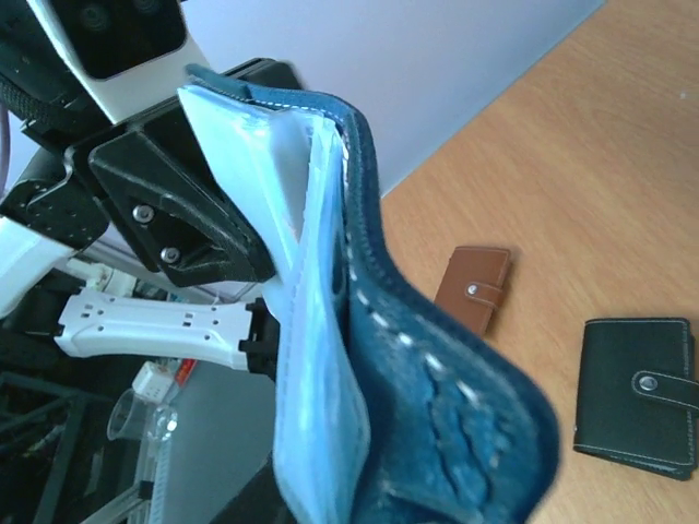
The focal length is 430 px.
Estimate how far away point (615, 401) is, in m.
0.316
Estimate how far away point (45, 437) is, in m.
3.132
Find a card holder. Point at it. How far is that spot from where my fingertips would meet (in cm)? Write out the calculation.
Where the fingertips would meet: at (349, 411), depth ≈ 9.5 cm
Card holder: at (637, 386), depth ≈ 30.7 cm
Ahead = object depth - fingertip depth = 30.7 - 9.5 = 21.2 cm
Right of the fingertips ≈ 20.9 cm
Down from the fingertips ≈ 5.9 cm
Straight-line distance = √(ahead² + right² + down²) = √(21.2² + 20.9² + 5.9²) = 30.3 cm
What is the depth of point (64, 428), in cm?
318.4
